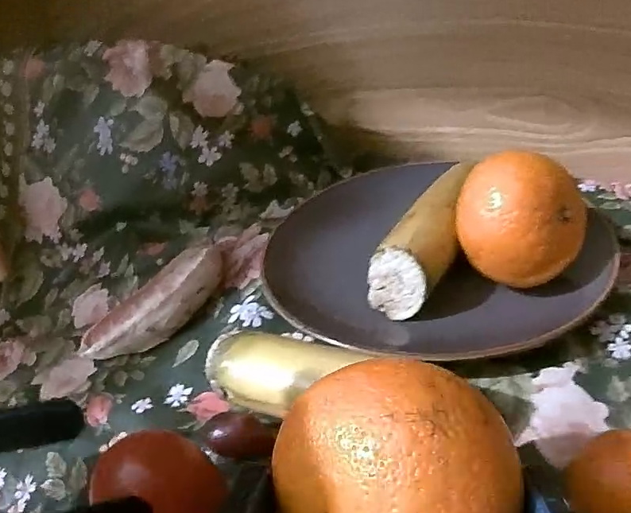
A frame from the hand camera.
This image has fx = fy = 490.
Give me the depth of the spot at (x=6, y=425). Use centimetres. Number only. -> 15.5
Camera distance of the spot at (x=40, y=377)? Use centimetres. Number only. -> 25.6
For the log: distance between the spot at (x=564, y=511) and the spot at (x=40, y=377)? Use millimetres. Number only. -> 280
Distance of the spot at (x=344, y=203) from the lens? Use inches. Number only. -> 12.7
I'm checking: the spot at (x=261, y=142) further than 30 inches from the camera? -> Nope
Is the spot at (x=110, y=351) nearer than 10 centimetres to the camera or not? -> Nope
